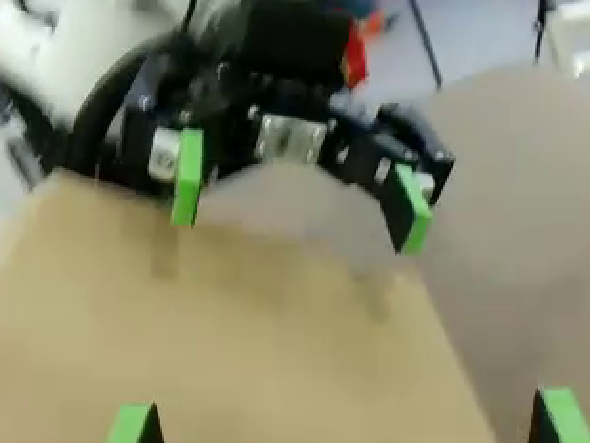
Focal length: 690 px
Quick one: depth of the point at 463,54?
1. 95.2 inches
2. 188.9 inches
3. 134.1 inches
4. 67.6 inches
3. 134.1 inches
From the camera, how far is the point at 262,268?
1. 5.5 inches
2. 26.5 inches
3. 12.1 inches
4. 2.5 inches
3. 12.1 inches
How far into the scene is the point at 81,438, counting from the camera?
1. 4.5 inches
2. 11.7 inches
3. 2.8 inches
4. 7.2 inches
4. 7.2 inches
Camera-to-point at 369,407 range?
1. 6.1 inches
2. 15.6 inches
3. 9.7 inches
3. 9.7 inches
Find out if the point at 457,371 is farther than 16 inches from the camera
1. Yes
2. No
2. No
Find the depth of the point at 560,226.
1. 76.0 inches
2. 154.4 inches
3. 37.4 inches
4. 18.4 inches
4. 18.4 inches
